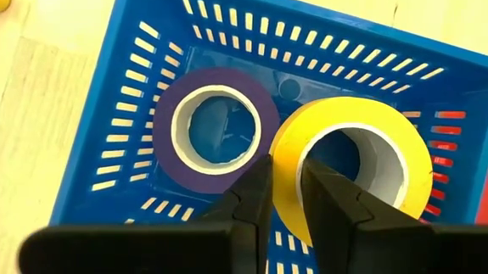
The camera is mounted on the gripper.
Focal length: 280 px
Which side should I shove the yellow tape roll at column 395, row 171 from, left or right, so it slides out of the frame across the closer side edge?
left

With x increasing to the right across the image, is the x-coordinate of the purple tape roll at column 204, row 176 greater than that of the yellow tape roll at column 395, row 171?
no

